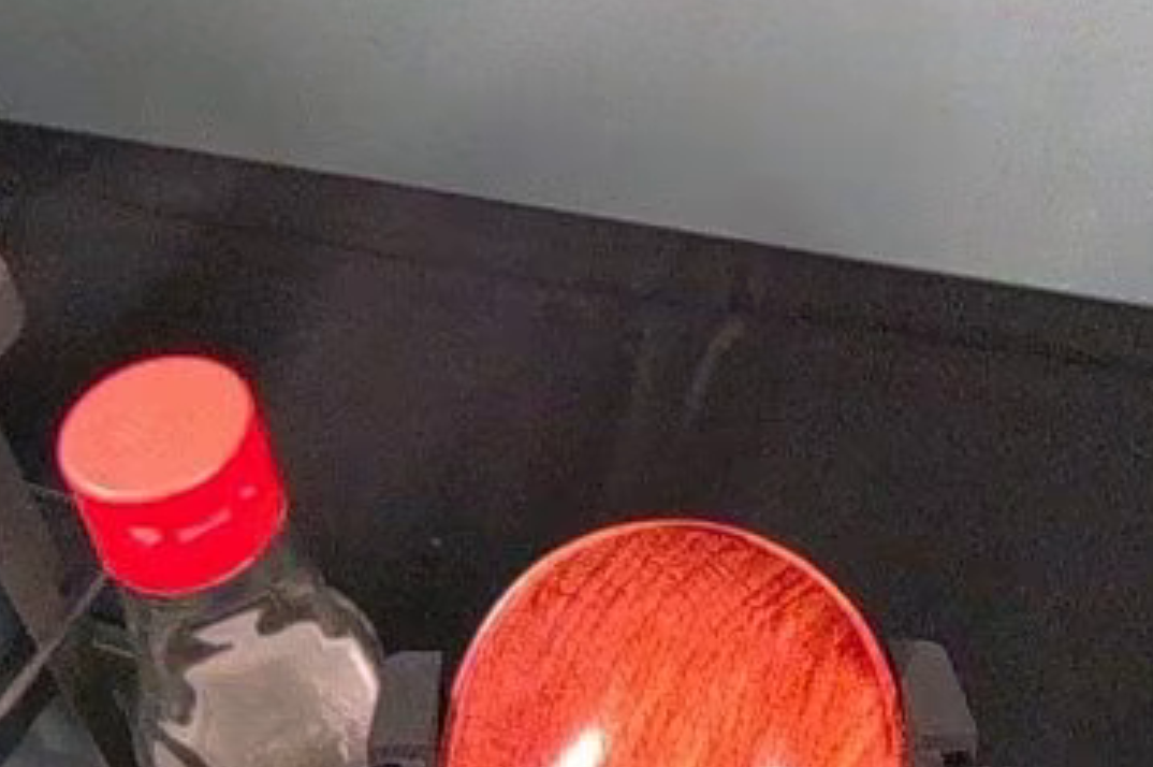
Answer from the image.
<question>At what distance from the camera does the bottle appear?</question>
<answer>Measured from the camera, the bottle is 0.206 m away.</answer>
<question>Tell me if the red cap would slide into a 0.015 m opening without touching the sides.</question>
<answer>no</answer>
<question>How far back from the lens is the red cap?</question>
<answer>The distance from the camera to the red cap is 0.181 m.</answer>
